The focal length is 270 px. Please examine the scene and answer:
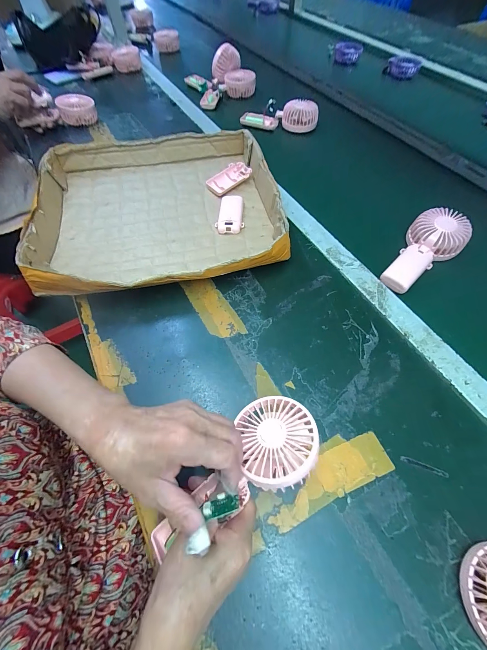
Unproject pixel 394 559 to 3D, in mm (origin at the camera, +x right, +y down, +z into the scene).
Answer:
(148, 230, 260)

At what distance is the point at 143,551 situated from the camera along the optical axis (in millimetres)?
288

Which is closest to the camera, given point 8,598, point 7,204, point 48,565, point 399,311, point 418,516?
point 8,598

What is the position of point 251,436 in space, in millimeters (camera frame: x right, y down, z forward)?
(8, 111, 264)

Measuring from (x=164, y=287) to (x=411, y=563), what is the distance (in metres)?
0.444

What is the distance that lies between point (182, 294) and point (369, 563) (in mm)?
391

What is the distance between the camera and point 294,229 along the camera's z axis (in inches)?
19.53

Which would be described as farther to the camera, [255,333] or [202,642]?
[255,333]

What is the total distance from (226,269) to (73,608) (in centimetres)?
37.4

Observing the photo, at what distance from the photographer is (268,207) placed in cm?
50.0

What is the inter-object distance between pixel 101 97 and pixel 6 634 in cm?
123.3

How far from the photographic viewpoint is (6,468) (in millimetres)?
196

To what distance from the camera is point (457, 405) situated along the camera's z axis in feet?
1.096

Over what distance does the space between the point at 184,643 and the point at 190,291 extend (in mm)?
363

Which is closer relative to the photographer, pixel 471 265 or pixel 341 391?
pixel 341 391

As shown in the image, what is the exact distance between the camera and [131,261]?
1.479 ft

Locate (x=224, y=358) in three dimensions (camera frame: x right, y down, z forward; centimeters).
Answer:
(-2.6, 4.7, 36.7)

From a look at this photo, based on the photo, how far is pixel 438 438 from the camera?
317 millimetres

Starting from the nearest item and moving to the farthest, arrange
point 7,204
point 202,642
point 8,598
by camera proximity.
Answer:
point 8,598 → point 202,642 → point 7,204

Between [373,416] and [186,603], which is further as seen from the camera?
[373,416]

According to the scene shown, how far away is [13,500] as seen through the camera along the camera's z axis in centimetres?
19.0

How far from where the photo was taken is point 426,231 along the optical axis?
447 mm

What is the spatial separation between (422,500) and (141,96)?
1.171 meters
